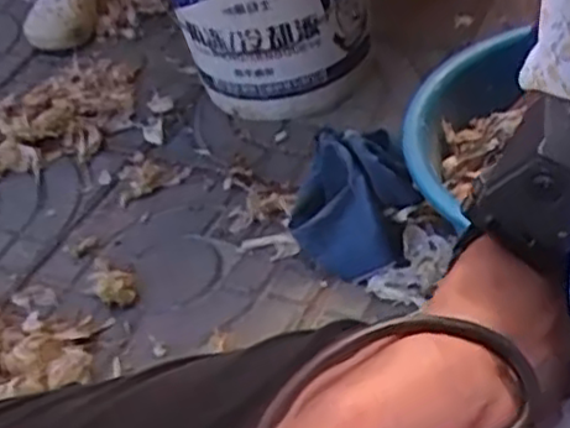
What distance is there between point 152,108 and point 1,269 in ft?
0.84

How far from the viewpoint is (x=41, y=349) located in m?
0.75

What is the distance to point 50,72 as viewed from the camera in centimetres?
103.8

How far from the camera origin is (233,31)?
85.5cm

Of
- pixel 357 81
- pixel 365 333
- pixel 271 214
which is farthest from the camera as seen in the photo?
pixel 357 81

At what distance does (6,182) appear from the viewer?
0.94 metres

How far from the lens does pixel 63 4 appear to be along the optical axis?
41.20 inches

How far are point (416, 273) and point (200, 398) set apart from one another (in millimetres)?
489

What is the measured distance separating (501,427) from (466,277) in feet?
0.18

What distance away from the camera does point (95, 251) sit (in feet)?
2.81

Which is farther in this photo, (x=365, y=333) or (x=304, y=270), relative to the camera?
(x=304, y=270)

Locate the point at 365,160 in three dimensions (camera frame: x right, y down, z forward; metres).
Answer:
(0.074, -0.049, 0.743)

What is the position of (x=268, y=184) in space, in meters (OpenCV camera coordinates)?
(-0.017, -0.031, 0.880)

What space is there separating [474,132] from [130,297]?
1.195 feet

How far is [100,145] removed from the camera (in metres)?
0.95

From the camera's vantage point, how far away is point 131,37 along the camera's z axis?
108.2 centimetres

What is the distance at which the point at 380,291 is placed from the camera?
2.496 feet

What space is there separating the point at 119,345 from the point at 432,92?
37.4 centimetres

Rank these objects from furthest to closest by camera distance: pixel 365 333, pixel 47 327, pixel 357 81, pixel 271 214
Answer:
pixel 357 81 > pixel 271 214 > pixel 47 327 > pixel 365 333

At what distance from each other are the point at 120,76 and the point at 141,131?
99mm

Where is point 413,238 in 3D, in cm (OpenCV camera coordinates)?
(12.2, 2.3, 76.8)

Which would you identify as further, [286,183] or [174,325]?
[286,183]

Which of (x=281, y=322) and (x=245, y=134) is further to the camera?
(x=245, y=134)
